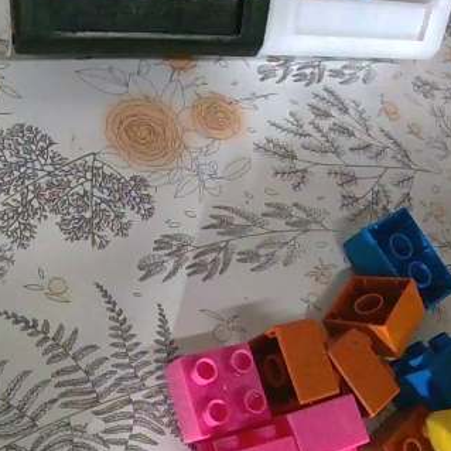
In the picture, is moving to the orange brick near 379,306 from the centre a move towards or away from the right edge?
Towards
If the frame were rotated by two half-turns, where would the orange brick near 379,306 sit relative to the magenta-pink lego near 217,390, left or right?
Right
